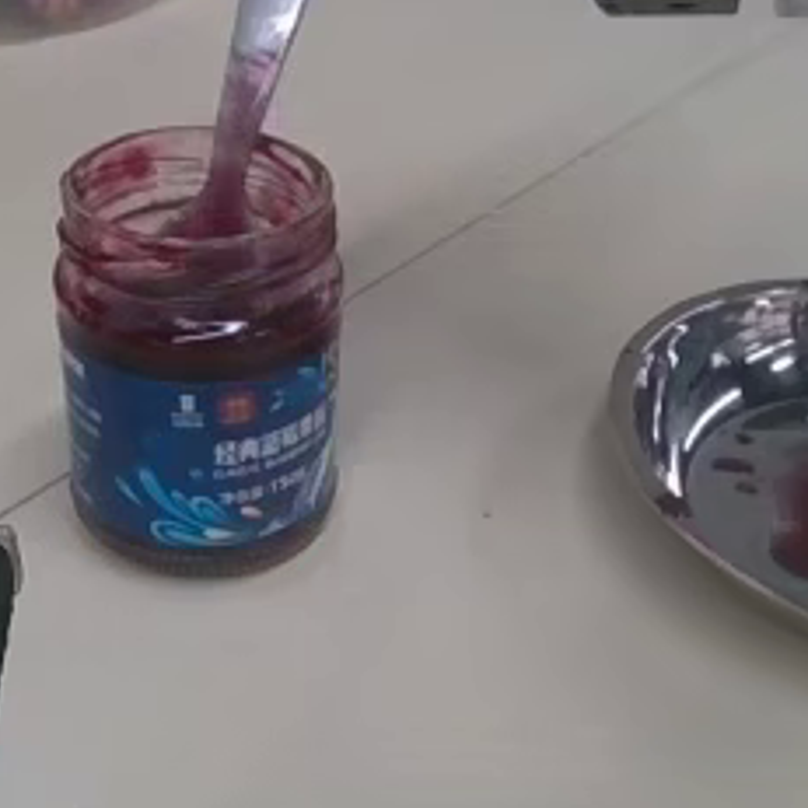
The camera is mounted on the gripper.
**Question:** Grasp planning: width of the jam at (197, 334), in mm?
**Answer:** 53 mm

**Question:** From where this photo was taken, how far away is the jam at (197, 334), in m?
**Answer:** 0.258 m

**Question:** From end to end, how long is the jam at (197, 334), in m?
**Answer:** 0.090 m

